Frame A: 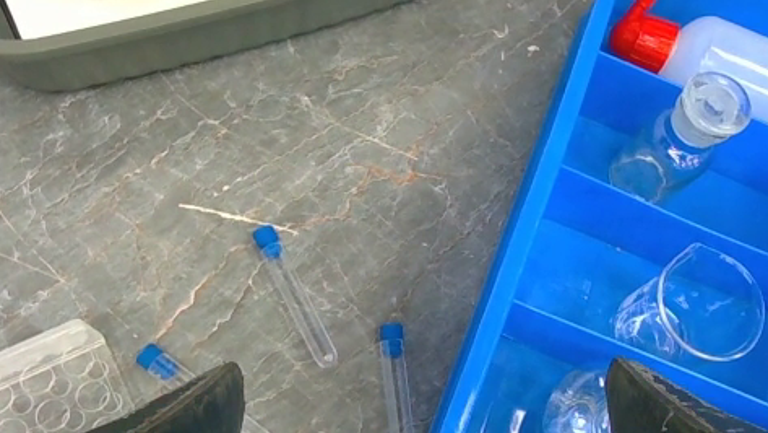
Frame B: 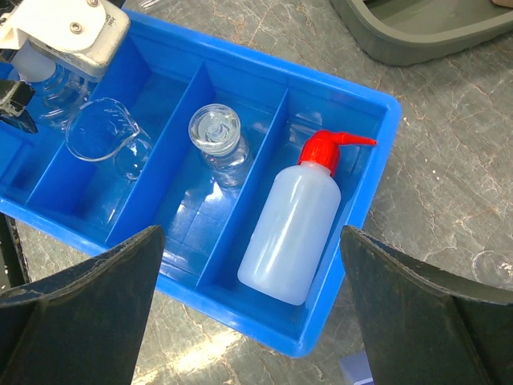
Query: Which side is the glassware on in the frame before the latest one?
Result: right
